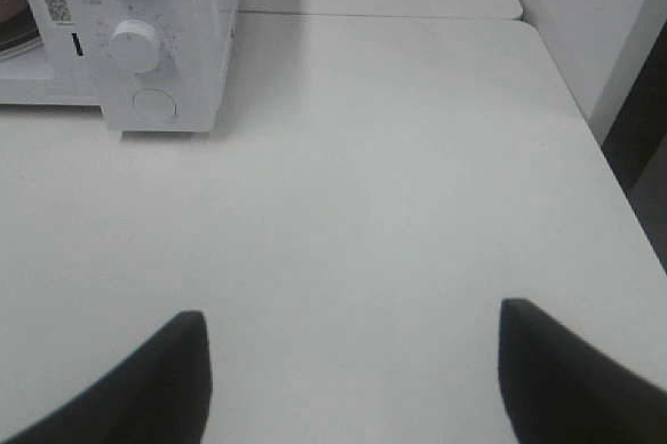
The vertical direction in the picture that takes the microwave near (113, 25) to the round button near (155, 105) is down.
The correct sideways move for the gripper to line up with the round button is to the left.
As viewed by the camera, the microwave near (113, 25) sits, relative to the gripper fingers, on the left.
